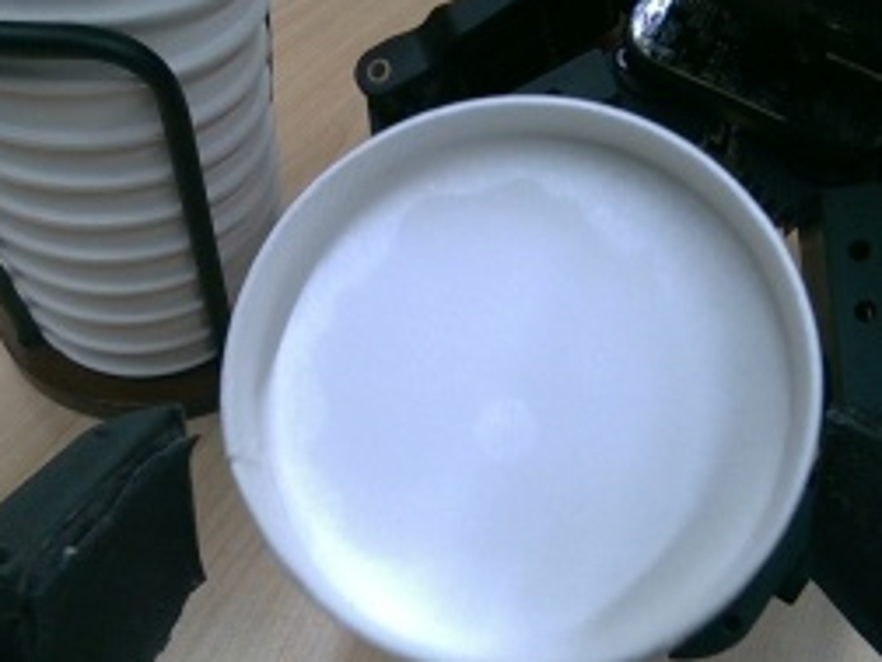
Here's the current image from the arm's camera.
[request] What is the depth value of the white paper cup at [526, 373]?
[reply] 9.4 cm.
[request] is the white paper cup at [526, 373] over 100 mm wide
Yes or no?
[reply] No.
